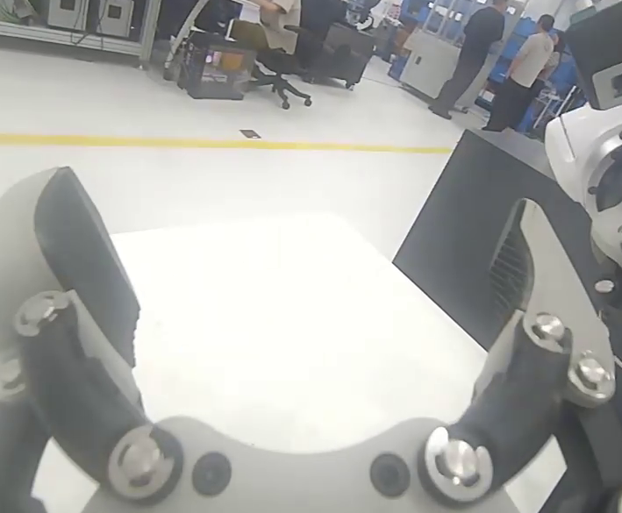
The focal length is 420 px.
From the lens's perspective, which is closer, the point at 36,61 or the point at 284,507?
the point at 284,507

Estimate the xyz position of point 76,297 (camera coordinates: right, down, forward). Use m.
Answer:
(-0.046, 0.008, 0.083)

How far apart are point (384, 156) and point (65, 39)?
2.539 metres

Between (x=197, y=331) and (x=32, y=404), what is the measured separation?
0.496m

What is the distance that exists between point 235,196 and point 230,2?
1.890 metres

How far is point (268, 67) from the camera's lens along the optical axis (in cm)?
352.4

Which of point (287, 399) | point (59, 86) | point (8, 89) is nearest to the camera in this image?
point (287, 399)

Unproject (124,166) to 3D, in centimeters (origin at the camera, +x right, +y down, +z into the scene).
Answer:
(-91.3, -43.5, 198.6)

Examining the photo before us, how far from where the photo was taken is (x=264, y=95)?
11.771ft

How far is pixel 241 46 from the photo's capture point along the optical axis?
3033 millimetres

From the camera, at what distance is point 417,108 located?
5.271 metres

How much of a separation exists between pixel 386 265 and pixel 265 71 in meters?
3.285

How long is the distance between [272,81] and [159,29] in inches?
40.61

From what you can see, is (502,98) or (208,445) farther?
(502,98)

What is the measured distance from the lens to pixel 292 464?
0.219 feet

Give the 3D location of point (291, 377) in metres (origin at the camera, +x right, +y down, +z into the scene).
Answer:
(-0.024, 0.150, 0.558)

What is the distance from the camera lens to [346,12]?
4411mm

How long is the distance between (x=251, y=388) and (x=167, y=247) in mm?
261

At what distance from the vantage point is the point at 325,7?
3.829m

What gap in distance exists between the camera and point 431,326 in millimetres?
743

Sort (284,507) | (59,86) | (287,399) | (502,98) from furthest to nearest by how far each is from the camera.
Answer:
1. (502,98)
2. (59,86)
3. (287,399)
4. (284,507)

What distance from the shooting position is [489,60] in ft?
17.393
